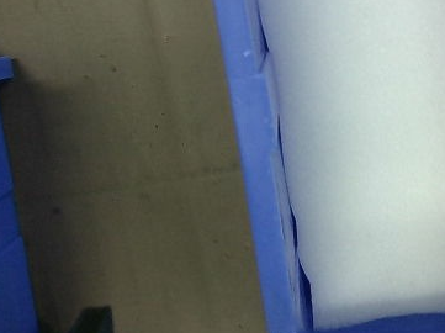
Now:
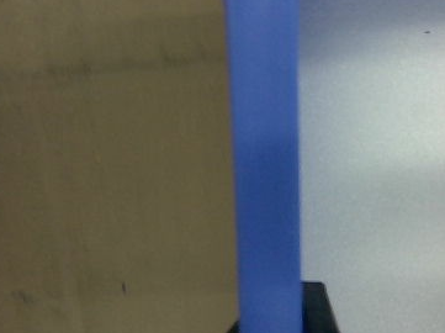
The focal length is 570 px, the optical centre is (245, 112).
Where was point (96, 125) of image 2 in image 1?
hidden
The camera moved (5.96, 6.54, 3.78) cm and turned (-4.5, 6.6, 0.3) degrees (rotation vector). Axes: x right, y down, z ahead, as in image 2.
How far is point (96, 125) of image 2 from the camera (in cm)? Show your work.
Same point in image 1: hidden, so can't triangulate
Depth: about 32.2 cm
